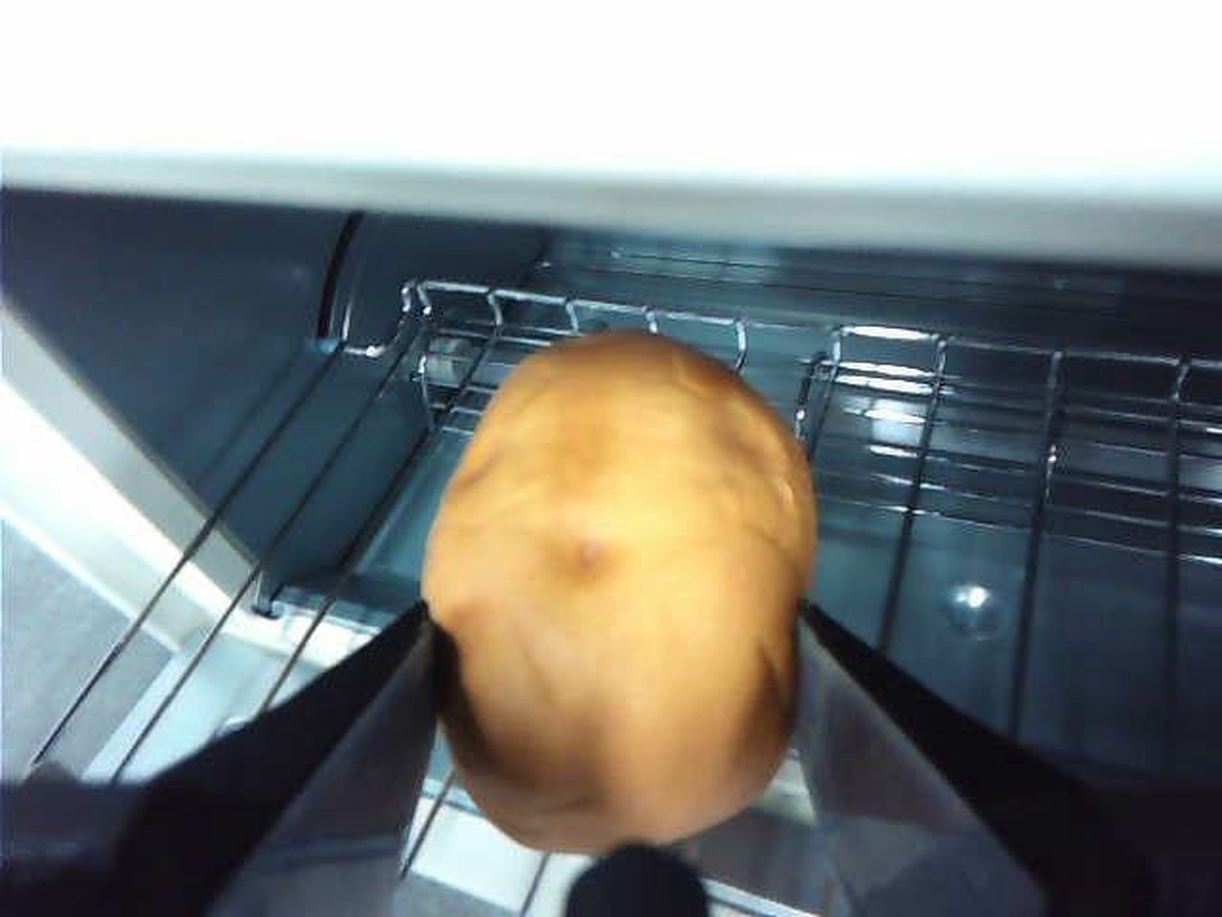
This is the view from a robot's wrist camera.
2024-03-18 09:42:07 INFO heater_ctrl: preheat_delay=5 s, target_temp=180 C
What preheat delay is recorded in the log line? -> 5 s
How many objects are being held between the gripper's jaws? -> One object
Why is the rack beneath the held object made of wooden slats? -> The rack is not made of wooden slats; it is made of thin metal wires.
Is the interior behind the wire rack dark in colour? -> Yes, the interior behind the wire rack is dark.
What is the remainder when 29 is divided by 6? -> The remainder when 29 is divided by 6 is 5.
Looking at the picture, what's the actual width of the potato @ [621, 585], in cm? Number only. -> 5.3
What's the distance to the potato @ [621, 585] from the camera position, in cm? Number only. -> 10.7
